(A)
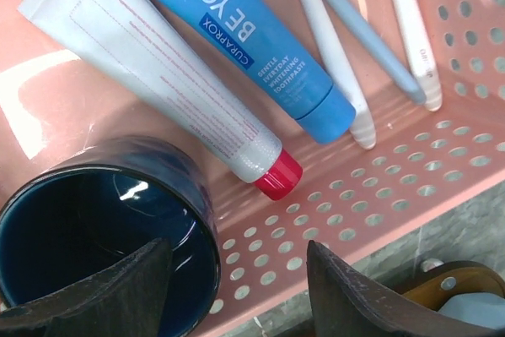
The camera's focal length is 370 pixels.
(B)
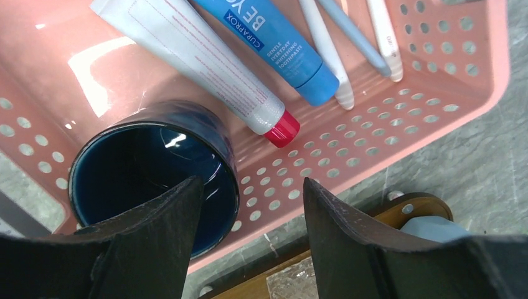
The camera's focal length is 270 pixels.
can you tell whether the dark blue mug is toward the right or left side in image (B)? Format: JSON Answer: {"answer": "left"}
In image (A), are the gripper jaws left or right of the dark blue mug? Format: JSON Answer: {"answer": "right"}
